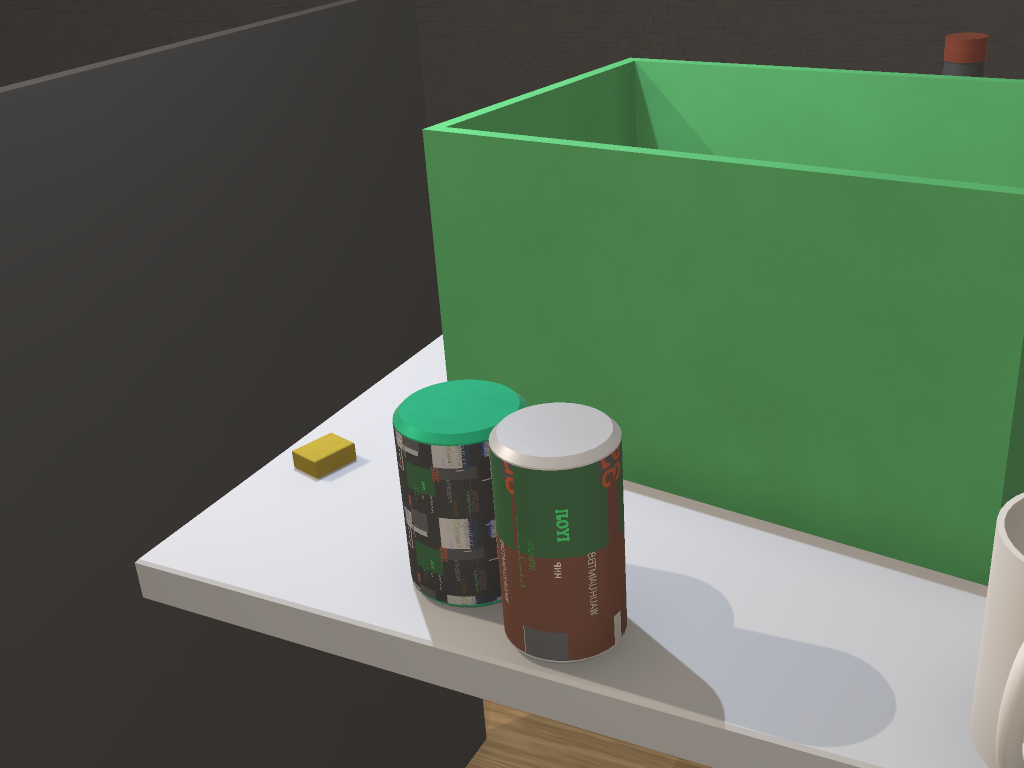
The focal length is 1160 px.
<question>Compare the depth of the can @ (560,530) and the block @ (324,455); which is closer to the camera?
1. the can 2. the block</question>
<answer>1.</answer>
<question>The surface at (377,328) and the surface at (635,414): which is further from the camera?
1. the surface at (377,328) 2. the surface at (635,414)</question>
<answer>1.</answer>
<question>The surface at (836,261): more than 40 inches from the lens or not?
1. Yes 2. No</question>
<answer>2.</answer>
